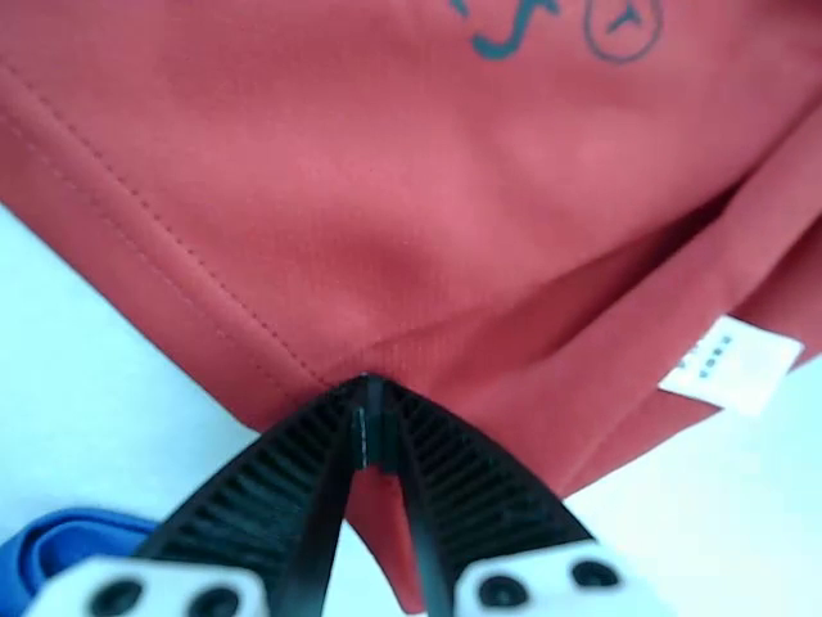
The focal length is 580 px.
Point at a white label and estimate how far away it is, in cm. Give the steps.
Pixel: (735, 369)
Edge pixels: (717, 406), (746, 323)
Span in the image = sqrt((746 - 717)^2 + (406 - 323)^2) = 88 px
True span ≈ 2.3 cm
Distance = focal length * true span / span in the image = 580 * 2.3 / 88 = 15.2 cm
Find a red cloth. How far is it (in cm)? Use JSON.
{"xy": [492, 205], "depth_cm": 12.6}
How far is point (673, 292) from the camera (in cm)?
13.9
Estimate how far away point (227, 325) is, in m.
0.12
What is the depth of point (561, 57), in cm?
12.0
